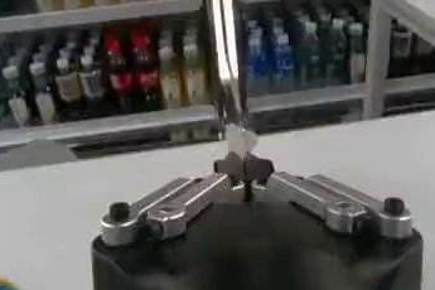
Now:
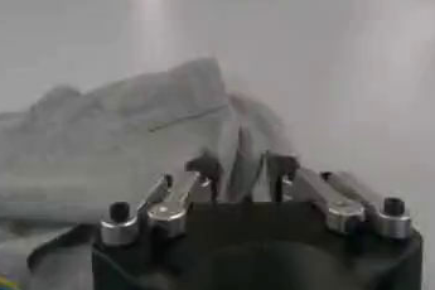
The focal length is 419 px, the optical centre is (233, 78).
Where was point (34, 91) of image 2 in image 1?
out of view
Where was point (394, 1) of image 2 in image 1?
out of view
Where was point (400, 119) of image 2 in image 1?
out of view
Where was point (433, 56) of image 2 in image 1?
out of view
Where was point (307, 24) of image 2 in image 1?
out of view
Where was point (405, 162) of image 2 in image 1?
out of view
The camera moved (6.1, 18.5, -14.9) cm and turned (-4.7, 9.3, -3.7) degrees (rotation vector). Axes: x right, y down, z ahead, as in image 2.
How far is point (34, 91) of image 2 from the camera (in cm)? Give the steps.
In image 1: out of view, so can't triangulate
Depth ≈ 31.0 cm
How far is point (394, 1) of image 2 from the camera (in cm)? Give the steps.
In image 1: out of view, so can't triangulate
Depth ≈ 51.2 cm
